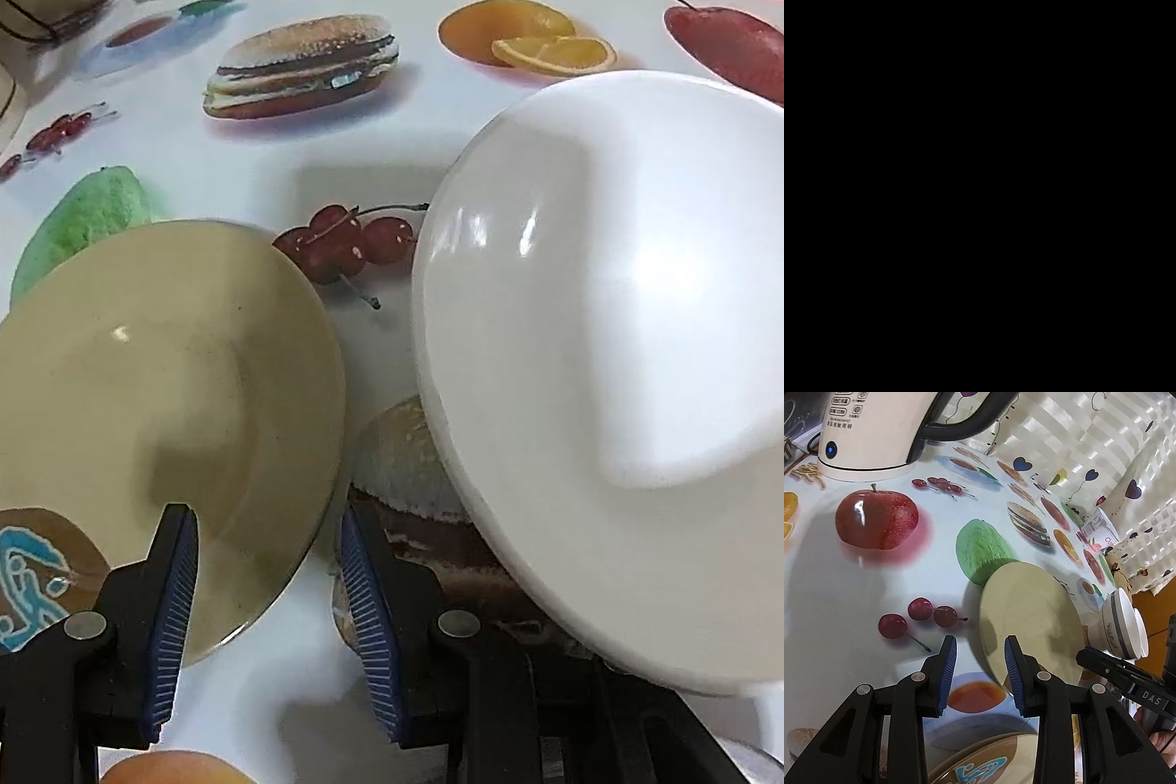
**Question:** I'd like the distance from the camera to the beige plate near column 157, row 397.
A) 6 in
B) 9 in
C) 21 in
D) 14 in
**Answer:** A

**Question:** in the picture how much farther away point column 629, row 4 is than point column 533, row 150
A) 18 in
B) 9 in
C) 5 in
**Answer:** C

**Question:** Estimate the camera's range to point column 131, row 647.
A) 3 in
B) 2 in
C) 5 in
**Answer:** A

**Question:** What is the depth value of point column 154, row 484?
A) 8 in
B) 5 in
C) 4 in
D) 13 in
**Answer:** B

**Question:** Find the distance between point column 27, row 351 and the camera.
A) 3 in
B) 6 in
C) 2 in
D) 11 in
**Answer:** B

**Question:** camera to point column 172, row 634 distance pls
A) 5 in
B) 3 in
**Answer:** B

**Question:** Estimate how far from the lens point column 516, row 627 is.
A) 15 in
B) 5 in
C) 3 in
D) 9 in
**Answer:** B

